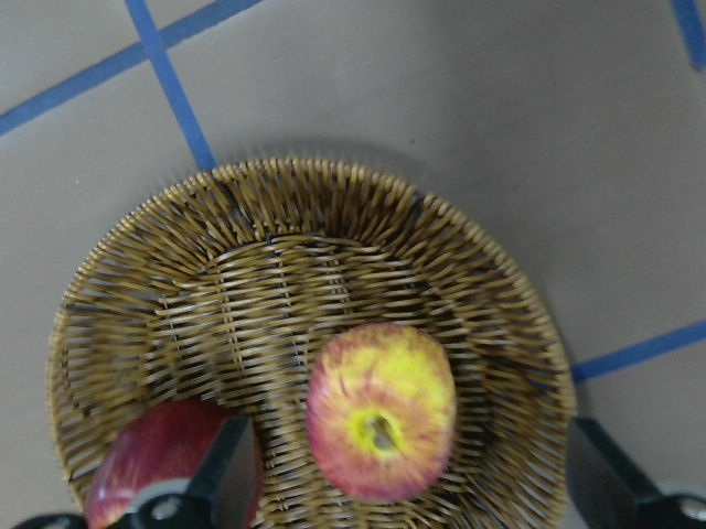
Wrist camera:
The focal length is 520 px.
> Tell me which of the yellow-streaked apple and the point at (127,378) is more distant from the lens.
The point at (127,378).
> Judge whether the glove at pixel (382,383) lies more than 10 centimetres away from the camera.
Not in frame.
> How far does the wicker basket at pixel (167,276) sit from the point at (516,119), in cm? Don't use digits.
Nineteen centimetres.
